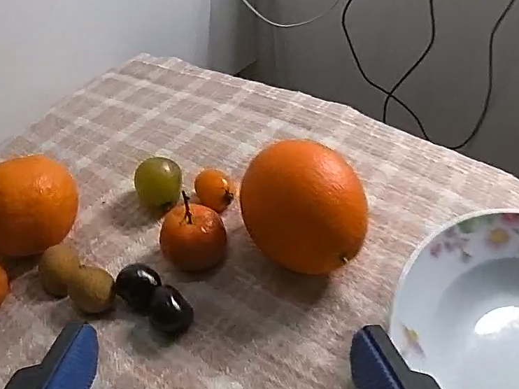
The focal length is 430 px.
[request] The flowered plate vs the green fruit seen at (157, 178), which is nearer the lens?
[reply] the flowered plate
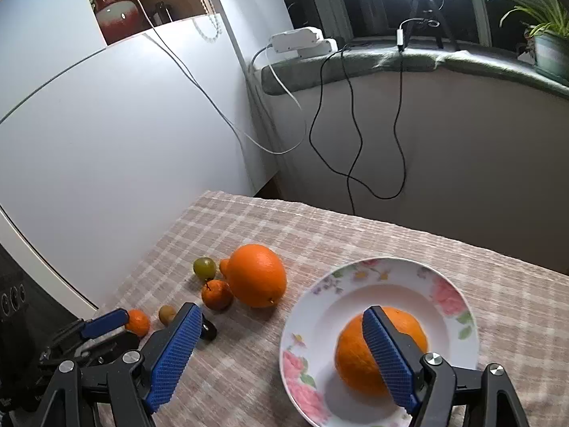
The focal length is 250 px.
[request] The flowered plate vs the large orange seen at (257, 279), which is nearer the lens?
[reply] the flowered plate
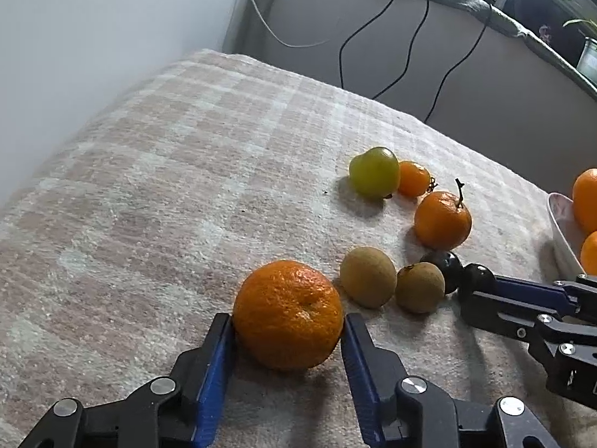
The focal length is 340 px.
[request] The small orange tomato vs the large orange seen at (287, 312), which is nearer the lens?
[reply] the large orange
